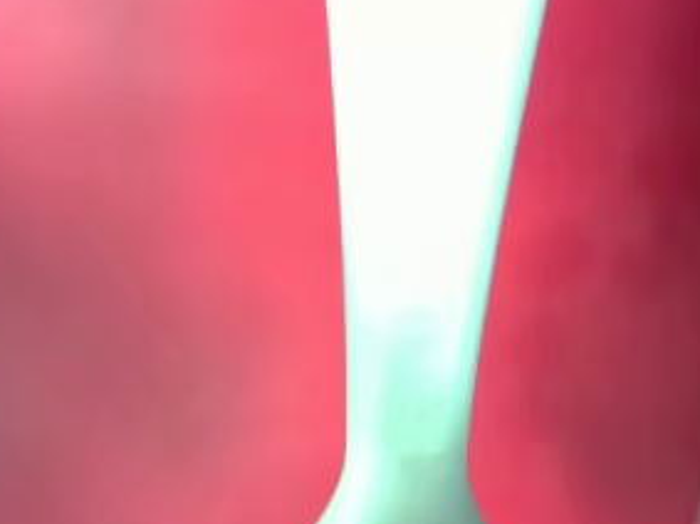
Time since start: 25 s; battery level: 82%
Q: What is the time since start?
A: 25 s
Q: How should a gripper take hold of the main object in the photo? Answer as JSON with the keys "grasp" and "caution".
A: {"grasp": "close on both sides of the narrow part, just above where it flares out at the bottom", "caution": "grip gently at first, since its material can't be told from this view"}
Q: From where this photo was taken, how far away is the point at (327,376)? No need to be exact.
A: 154 millimeters, roughly.
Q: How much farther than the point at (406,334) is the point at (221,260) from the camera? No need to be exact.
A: Approximately 70 millimeters.
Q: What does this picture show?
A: It shows a close-up of a white and mint-green object, possibly a handle of some kind, against a blurred pinkish-red background.
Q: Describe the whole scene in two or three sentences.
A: A pale, smooth object runs from the top edge to the bottom edge, narrowing on the way down and then flaring out at the bottom. It is bright white in its upper part and mint green lower down and along its right edge. Behind it is a blurry pinkish-red background that is darker toward the right, with no clear details.
